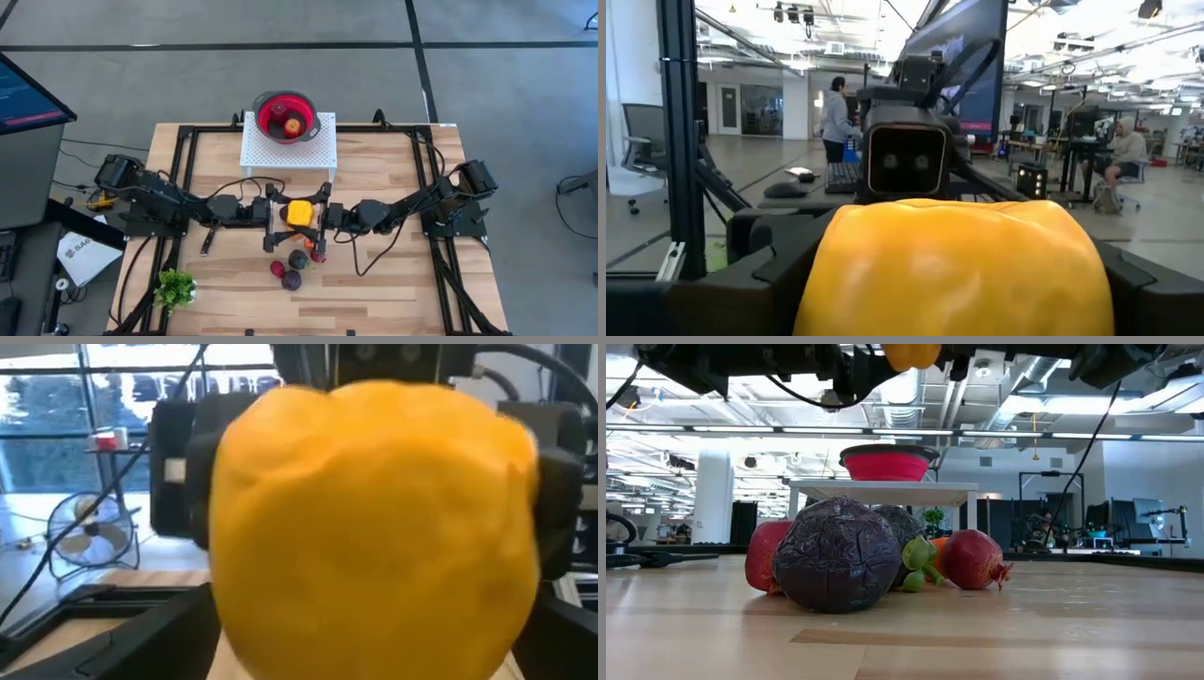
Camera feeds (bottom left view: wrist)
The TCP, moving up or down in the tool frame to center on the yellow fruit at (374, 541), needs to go 3.0 cm up.
